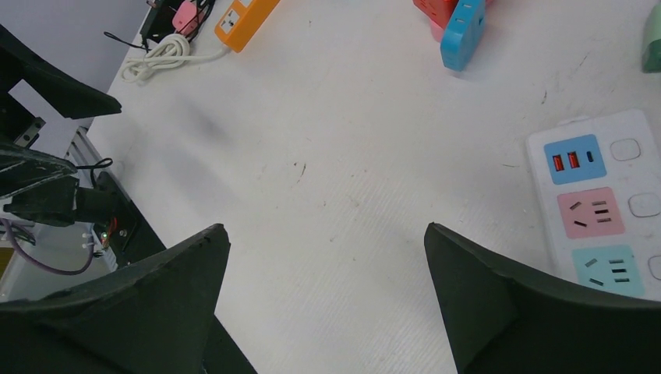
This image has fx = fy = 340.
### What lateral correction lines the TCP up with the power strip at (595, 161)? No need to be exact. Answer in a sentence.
The left/right gap between the gripper fingers and the power strip at (595, 161) measures 198 mm right.

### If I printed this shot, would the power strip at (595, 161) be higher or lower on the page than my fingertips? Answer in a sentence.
The power strip at (595, 161) is higher in the shot.

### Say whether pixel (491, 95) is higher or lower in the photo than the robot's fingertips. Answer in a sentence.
In the photo, pixel (491, 95) appears higher than the robot's fingertips.

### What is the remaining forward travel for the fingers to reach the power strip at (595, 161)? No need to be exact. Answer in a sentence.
Along the gripper's pointing direction, the power strip at (595, 161) lies ahead of the fingertips by 92 mm.

